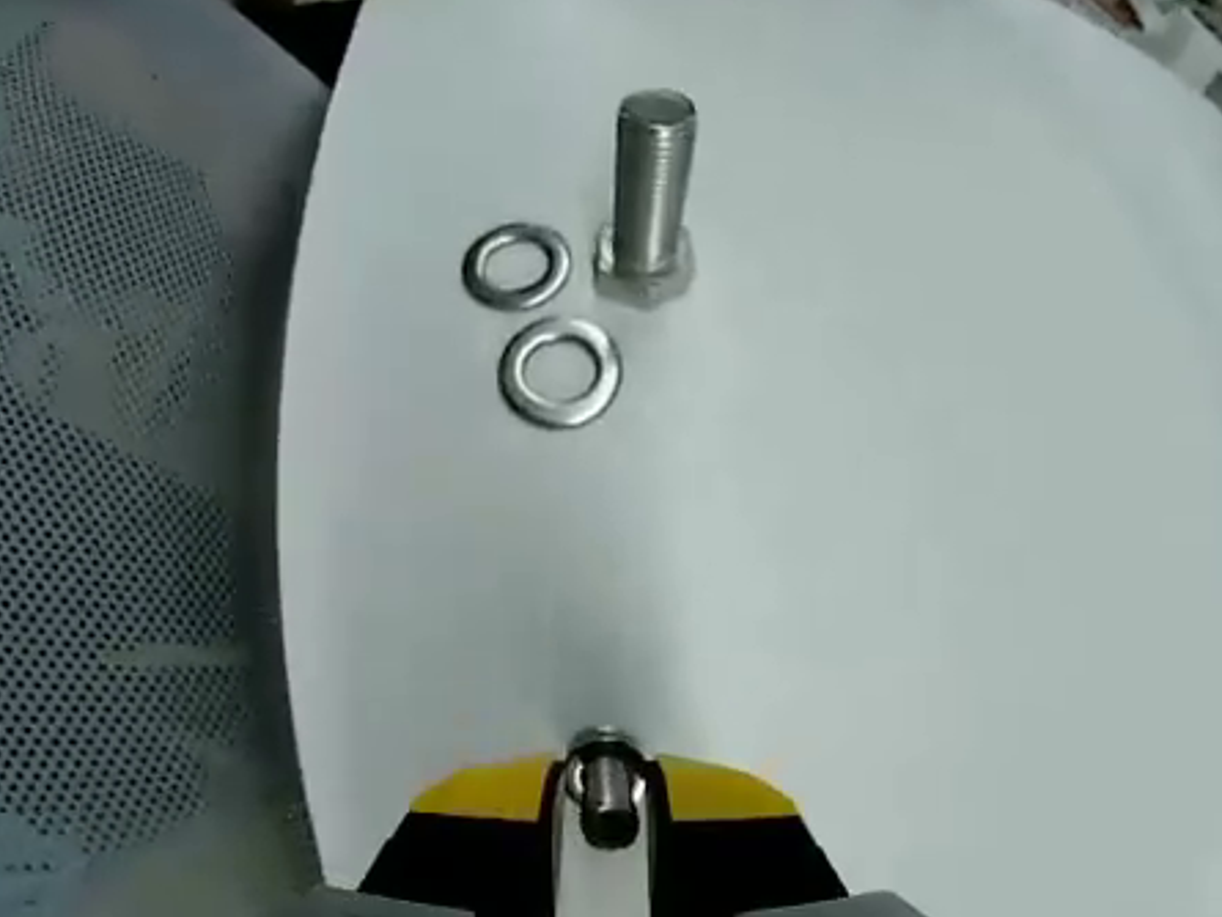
Question: how wide the small washer @ x=580, y=333 is?
Options: 7.2 centimeters | 1.7 centimeters | 3.5 centimeters
Answer: 3.5 centimeters

Question: Work out how far the small washer @ x=580, y=333 is from the camera's viewpoint.
Options: 17.3 centimeters | 5.0 centimeters | 9.3 centimeters | 2.7 centimeters
Answer: 17.3 centimeters

